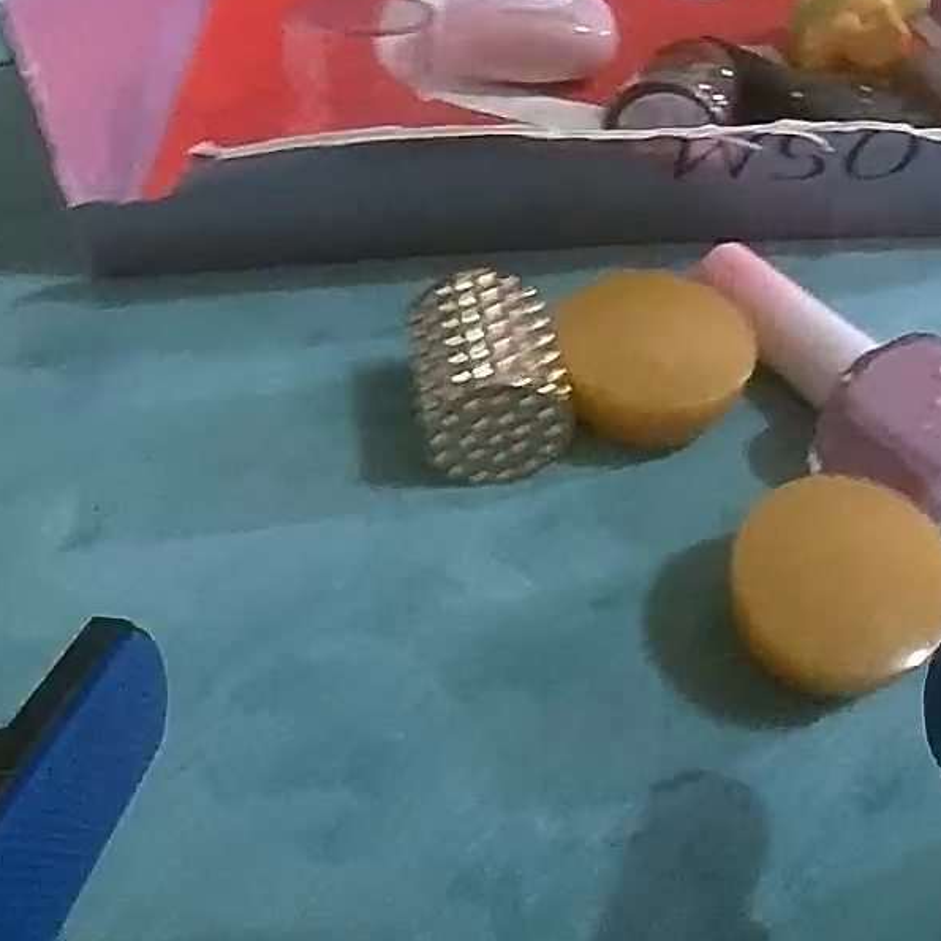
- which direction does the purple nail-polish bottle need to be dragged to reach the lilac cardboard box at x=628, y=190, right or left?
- Left
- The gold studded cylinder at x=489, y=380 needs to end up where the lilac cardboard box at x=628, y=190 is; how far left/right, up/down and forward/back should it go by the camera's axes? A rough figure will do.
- 27 millimeters right, 39 millimeters up, 42 millimeters forward
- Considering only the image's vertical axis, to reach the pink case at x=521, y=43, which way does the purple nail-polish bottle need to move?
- Up
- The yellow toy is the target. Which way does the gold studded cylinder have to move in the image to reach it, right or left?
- Right
